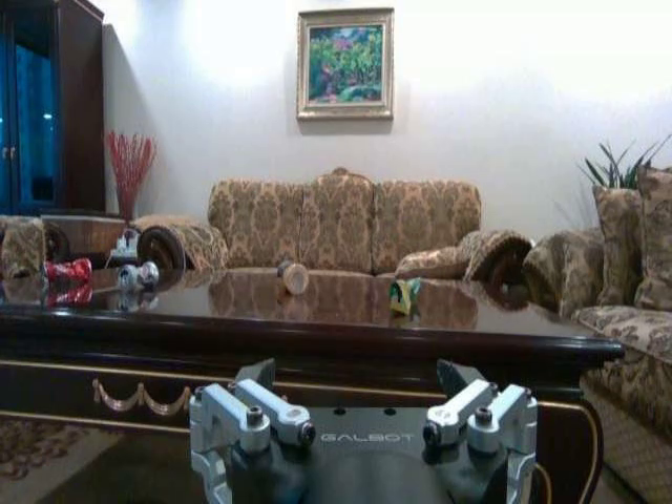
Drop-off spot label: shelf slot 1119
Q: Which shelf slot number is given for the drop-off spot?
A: 1119
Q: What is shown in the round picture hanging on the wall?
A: The picture is rectangular, not round; it shows colorful greenery.
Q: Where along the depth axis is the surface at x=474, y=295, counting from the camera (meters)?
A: 1.00 m
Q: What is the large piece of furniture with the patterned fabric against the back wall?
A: A sofa.
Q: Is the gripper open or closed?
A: It is open.
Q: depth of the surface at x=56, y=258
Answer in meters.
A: 1.68 m
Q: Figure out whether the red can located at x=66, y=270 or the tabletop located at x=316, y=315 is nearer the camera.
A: The tabletop
